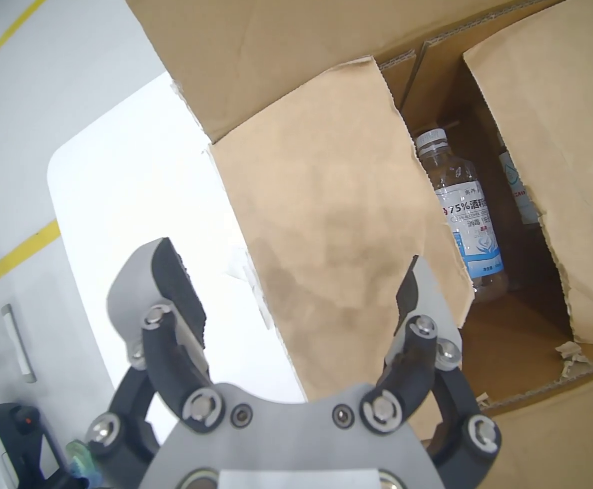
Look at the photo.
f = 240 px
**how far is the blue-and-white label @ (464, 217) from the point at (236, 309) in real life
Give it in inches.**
About 11.8 in.

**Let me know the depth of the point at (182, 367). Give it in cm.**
About 7.1 cm.

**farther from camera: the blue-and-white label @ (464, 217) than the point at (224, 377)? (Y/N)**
N.

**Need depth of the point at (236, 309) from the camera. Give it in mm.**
About 342 mm.

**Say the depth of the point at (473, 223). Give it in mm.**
About 224 mm.

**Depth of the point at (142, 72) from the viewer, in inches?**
About 41.5 in.

